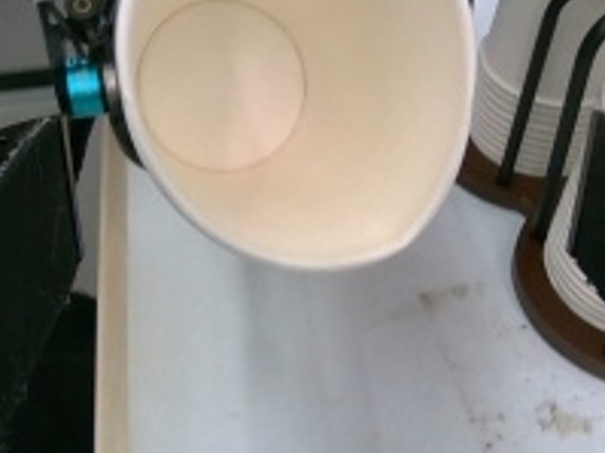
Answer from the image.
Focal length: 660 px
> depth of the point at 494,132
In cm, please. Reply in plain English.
It's roughly 34.3cm from the lens.
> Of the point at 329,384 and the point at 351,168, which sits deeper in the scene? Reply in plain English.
My answer is the point at 329,384.
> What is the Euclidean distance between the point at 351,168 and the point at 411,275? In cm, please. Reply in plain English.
Approximately 17.1cm.
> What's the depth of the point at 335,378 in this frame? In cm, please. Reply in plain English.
It's roughly 29.2cm from the lens.
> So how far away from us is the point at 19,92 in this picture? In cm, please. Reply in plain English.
150.9cm.
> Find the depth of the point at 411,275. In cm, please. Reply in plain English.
I'd say 32.5cm.
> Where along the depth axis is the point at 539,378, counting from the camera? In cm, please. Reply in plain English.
28.8cm.
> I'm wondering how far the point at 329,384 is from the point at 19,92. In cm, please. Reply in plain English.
approx 144.7cm
